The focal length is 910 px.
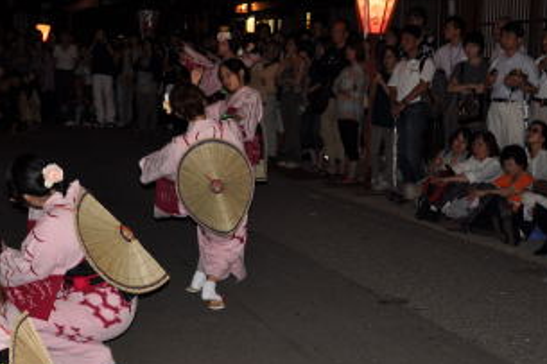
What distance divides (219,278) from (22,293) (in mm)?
1953

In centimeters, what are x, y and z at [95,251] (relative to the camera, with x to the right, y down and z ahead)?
(-98, 39, 496)

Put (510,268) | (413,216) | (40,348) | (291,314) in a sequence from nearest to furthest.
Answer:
(40,348) → (291,314) → (510,268) → (413,216)

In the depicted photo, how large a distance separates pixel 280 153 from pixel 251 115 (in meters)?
7.21

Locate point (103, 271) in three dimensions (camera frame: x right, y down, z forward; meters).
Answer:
(-0.95, 0.50, 4.98)

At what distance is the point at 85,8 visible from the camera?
1382 inches

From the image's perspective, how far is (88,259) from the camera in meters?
4.89

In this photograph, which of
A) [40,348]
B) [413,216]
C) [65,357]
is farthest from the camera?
[413,216]

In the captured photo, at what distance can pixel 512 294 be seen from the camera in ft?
23.5

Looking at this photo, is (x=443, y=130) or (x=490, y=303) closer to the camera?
(x=490, y=303)

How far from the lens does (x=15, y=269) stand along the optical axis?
4856 millimetres

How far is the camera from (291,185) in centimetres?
1220

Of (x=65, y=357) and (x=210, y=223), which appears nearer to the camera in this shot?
(x=65, y=357)

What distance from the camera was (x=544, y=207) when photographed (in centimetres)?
873

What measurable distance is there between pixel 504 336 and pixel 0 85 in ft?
48.9

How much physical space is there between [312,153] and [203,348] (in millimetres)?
8433

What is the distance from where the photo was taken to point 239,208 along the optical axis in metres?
6.53

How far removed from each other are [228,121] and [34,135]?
11860mm

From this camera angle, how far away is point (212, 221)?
21.1 feet

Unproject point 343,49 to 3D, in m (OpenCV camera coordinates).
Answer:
(0.97, -1.86, 12.81)

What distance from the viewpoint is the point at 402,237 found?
30.0 feet

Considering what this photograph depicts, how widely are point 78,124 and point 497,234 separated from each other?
13.1 m

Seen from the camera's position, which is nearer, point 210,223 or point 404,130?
point 210,223
